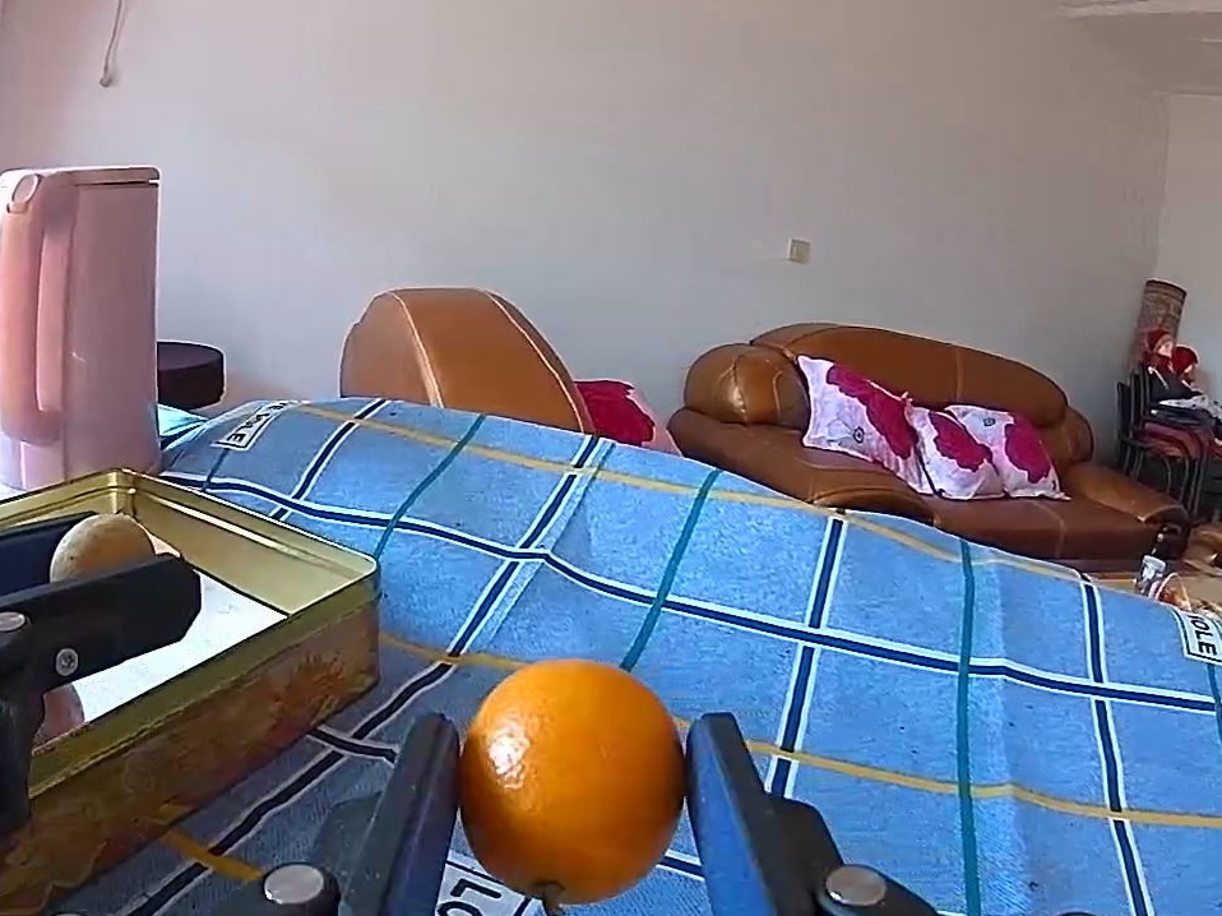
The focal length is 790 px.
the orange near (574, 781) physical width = 0.036 meters
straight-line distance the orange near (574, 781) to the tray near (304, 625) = 0.183 meters
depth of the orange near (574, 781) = 0.107 meters
